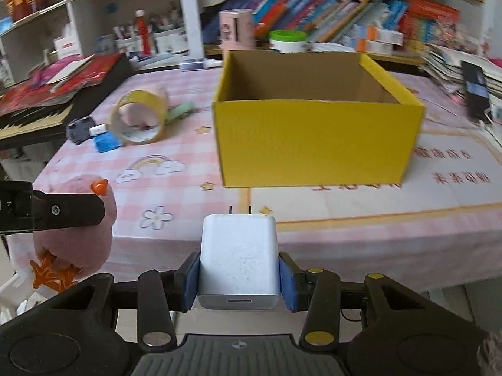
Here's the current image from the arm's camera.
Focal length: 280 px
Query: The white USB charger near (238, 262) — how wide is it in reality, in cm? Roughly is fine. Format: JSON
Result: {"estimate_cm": 4}
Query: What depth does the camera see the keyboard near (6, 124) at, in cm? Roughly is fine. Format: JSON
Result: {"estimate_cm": 61}
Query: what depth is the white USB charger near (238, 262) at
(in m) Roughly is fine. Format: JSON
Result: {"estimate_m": 0.12}
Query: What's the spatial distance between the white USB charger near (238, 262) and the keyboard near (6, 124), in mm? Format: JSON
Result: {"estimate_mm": 883}
